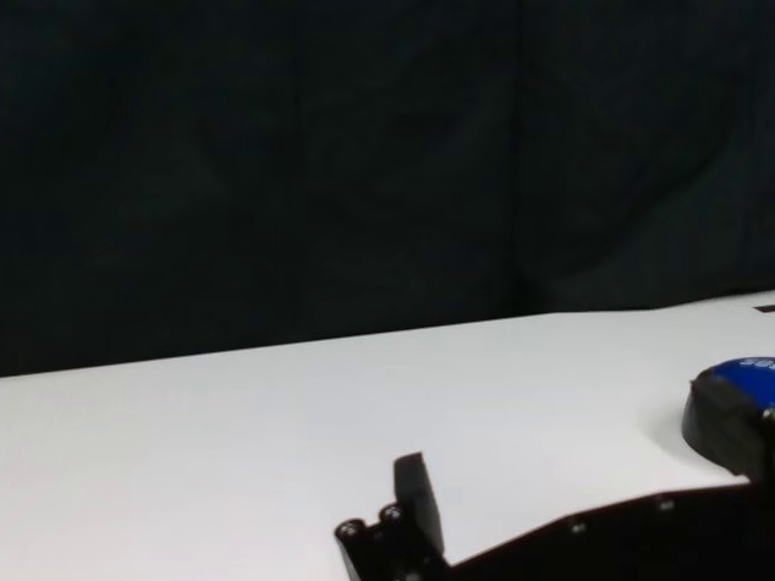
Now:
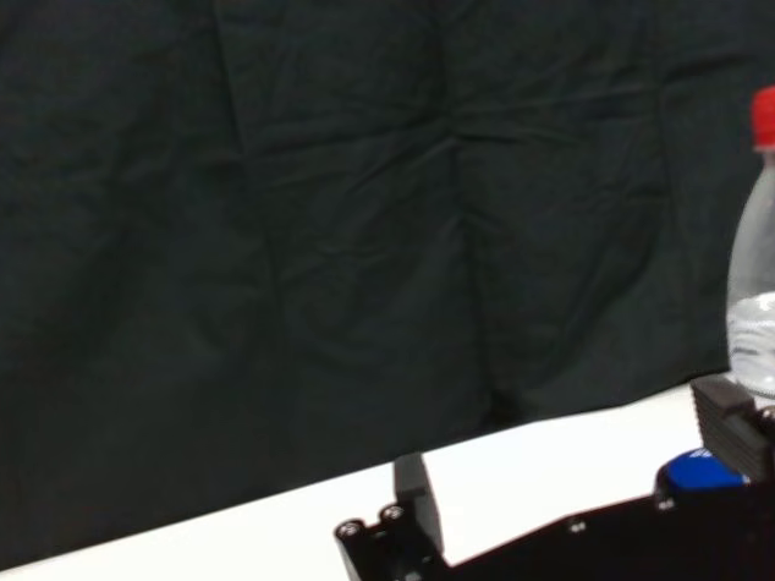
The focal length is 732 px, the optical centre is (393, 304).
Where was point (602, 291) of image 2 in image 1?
[658, 181]
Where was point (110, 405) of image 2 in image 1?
[99, 223]
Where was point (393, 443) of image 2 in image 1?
[401, 312]
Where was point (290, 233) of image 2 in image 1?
[320, 55]
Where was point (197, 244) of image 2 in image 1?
[212, 51]
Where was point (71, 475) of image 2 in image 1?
[51, 292]
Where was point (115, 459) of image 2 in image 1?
[100, 283]
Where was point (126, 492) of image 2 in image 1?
[109, 320]
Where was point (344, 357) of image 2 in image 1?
[361, 212]
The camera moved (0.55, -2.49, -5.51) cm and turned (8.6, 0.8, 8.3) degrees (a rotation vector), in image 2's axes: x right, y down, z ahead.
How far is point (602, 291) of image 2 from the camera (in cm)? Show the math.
Match in image 1: (658, 181)
Lens distortion: small
Without the rotation = (658, 181) rotated by (-8.6, -0.8, -8.3) degrees = (630, 257)
Parallax in y = 257 - 291 = -34 px
Pixels from centre = 257 - 304 = -47 px
Depth = (focal length · move down - pixels from centre · move ahead) / parallax = (732 · (-2.49) - (-47) · (-5.51)) / (-34) = (-1822.68 - 258.97) / (-34) = -2081.65 / (-34) = 61.2 cm
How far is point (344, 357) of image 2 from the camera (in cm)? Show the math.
Match in image 1: (361, 212)
Lens distortion: small
Without the rotation = (361, 212) rotated by (-8.6, -0.8, -8.3) degrees = (346, 328)
Parallax in y = 328 - 357 = -29 px
Pixels from centre = 328 - 304 = 24 px
Depth = (focal length · move down - pixels from centre · move ahead) / parallax = (732 · (-2.49) - 24 · (-5.51)) / (-29) = (-1822.68 - (-132.24)) / (-29) = -1690.44 / (-29) = 58.3 cm
